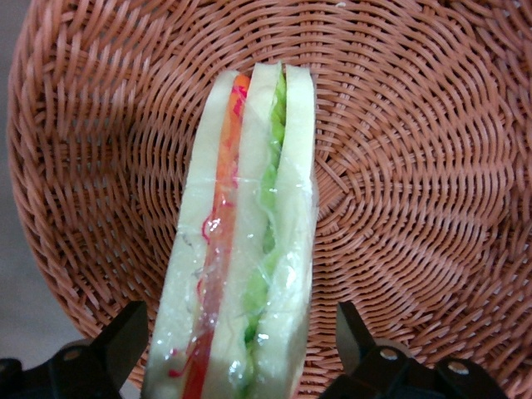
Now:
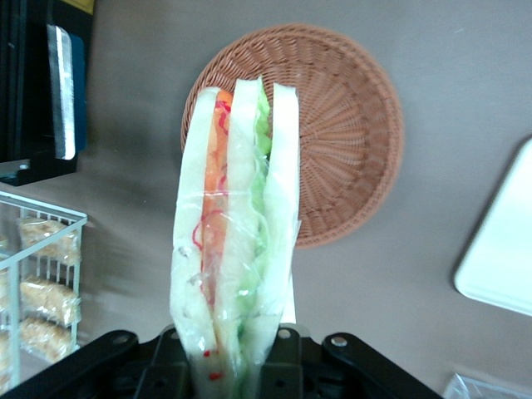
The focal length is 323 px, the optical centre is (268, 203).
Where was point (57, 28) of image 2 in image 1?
out of view
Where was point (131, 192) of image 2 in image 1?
out of view
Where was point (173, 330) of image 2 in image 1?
on the gripper
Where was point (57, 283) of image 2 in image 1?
out of view
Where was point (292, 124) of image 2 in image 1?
moved
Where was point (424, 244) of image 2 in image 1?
out of view
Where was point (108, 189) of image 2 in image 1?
out of view
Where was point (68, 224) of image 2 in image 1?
out of view
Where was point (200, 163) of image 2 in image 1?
moved
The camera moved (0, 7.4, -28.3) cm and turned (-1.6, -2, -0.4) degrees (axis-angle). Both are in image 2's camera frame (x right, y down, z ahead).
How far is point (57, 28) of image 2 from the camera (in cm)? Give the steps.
In image 1: out of view, so can't triangulate
Depth ≈ 36.1 cm
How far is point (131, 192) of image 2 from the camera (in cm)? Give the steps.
In image 1: out of view, so can't triangulate
Depth ≈ 53.8 cm
